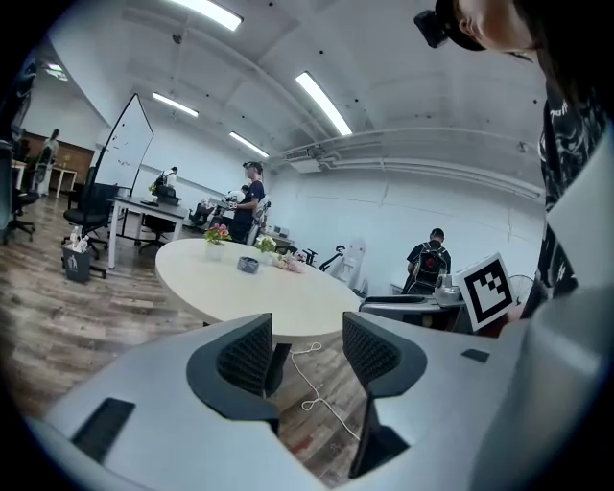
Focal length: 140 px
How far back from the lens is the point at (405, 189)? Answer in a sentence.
From the viewpoint of this photo, the point at (405, 189) is 8.5ft away.
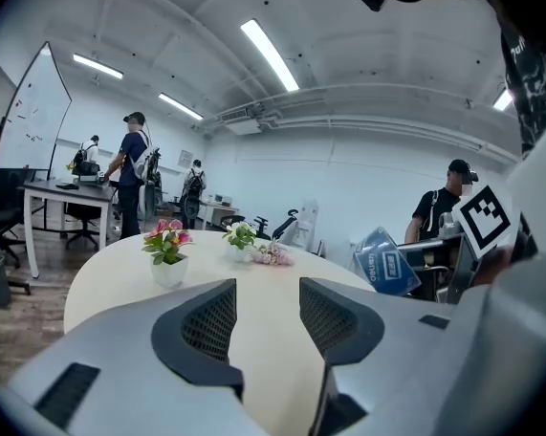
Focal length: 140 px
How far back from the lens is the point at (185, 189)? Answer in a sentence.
From the viewpoint of this photo, the point at (185, 189) is 8.9ft away.
